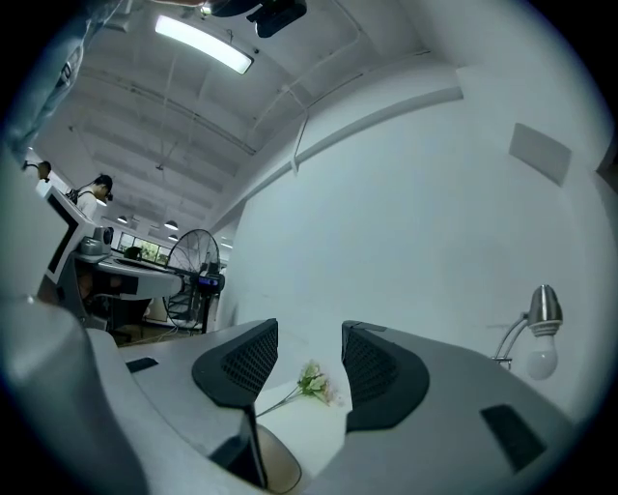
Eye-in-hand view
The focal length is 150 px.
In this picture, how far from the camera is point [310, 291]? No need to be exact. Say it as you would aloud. six hundred thirty-six millimetres
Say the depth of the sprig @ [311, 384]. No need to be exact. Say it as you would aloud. three hundred eighty-one millimetres
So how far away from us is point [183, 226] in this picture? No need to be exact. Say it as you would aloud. five thousand eight hundred ninety-four millimetres
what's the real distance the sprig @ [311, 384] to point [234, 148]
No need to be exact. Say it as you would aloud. three thousand six hundred fourteen millimetres
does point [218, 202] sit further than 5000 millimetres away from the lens no
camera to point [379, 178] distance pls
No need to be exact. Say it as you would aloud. five hundred seventy-one millimetres
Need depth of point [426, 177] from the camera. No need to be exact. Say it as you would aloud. four hundred thirty-one millimetres
